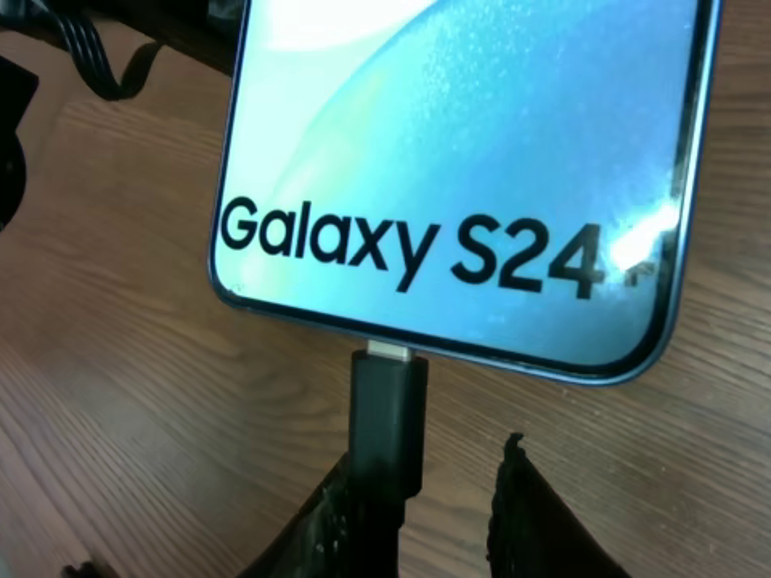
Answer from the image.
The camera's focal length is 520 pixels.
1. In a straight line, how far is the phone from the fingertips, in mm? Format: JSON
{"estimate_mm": 58}
